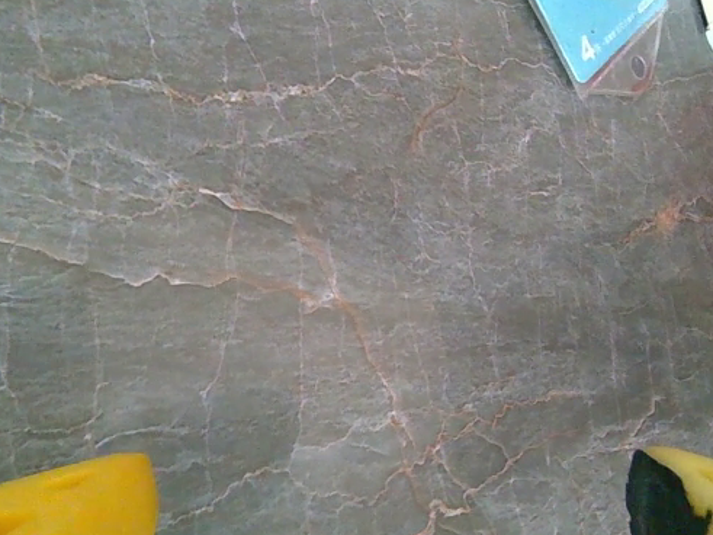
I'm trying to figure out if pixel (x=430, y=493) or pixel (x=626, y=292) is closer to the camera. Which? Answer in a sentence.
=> Of pixel (x=430, y=493) and pixel (x=626, y=292), nearest the camera position is pixel (x=430, y=493).
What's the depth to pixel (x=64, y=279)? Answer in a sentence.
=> In camera coordinates, pixel (x=64, y=279) has a depth of 0.116 metres.
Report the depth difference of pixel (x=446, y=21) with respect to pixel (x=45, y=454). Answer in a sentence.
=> Behind pixel (x=45, y=454), at a greater camera distance, sits pixel (x=446, y=21), by 0.064 metres.
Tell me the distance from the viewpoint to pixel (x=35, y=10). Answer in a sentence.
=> The photo places pixel (x=35, y=10) at a depth of 0.119 metres.
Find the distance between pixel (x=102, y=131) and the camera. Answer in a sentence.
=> The camera sees pixel (x=102, y=131) at a depth of 0.123 metres.
